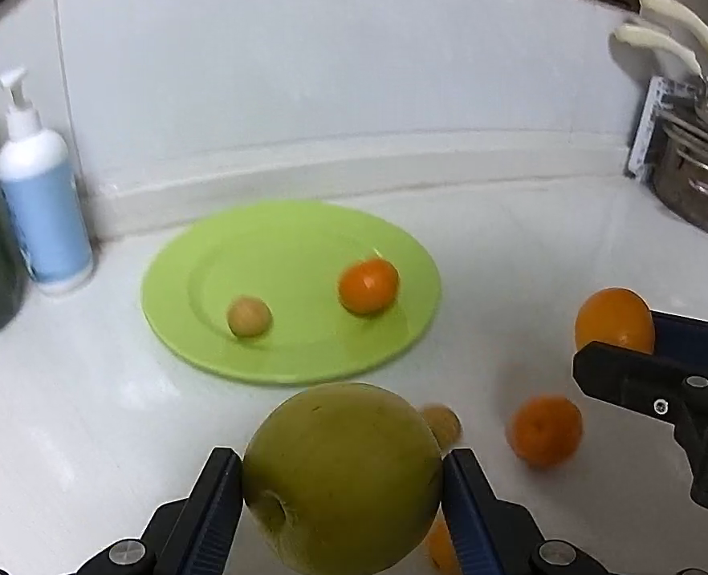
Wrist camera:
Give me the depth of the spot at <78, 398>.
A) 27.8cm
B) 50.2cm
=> A) 27.8cm
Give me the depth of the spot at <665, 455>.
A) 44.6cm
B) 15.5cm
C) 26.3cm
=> C) 26.3cm
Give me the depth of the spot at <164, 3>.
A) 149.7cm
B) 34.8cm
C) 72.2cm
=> B) 34.8cm
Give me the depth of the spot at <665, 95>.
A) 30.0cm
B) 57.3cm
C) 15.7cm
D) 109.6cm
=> B) 57.3cm
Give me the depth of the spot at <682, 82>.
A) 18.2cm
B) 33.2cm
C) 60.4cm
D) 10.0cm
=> C) 60.4cm
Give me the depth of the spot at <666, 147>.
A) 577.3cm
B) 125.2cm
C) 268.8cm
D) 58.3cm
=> D) 58.3cm
